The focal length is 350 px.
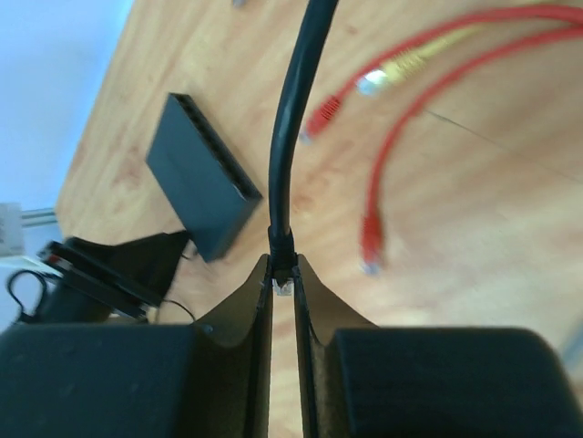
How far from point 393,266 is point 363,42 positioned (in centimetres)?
15.9

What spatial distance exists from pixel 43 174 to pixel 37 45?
335mm

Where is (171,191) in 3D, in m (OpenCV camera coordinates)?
(-0.131, -0.030, 0.400)

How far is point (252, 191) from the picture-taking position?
332 mm

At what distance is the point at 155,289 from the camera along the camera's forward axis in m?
0.335

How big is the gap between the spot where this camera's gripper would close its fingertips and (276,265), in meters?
0.017

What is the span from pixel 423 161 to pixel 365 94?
0.063 meters

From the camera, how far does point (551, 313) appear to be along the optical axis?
0.193m

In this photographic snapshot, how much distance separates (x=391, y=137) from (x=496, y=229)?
0.087 m

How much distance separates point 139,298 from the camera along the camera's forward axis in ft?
1.051

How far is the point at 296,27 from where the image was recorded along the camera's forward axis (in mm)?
279

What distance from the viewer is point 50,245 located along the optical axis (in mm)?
296

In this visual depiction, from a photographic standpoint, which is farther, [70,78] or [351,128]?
[70,78]

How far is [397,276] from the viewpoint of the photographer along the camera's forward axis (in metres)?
0.253

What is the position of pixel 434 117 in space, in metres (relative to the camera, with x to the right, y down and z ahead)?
(0.091, -0.062, 0.219)

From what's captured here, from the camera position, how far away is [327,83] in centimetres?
26.8

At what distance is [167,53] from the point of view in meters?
0.407

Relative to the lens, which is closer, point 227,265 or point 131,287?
point 131,287

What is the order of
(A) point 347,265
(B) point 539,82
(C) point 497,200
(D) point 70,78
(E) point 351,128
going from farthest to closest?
(D) point 70,78 > (A) point 347,265 > (E) point 351,128 > (C) point 497,200 > (B) point 539,82

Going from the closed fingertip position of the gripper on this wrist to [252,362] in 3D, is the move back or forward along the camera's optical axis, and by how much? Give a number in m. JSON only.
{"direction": "back", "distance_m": 0.100}

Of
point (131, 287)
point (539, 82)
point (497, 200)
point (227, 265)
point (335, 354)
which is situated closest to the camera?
point (335, 354)

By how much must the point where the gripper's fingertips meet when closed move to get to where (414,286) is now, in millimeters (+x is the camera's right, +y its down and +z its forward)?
(90, 28, 97)

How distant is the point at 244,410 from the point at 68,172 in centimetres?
80.1

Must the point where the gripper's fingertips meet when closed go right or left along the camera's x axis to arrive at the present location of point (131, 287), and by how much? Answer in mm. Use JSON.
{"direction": "left", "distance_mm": 138}

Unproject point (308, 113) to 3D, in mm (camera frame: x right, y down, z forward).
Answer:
(17, -83, 284)

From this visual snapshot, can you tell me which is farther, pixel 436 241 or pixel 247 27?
pixel 247 27

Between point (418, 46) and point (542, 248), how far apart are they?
13.9cm
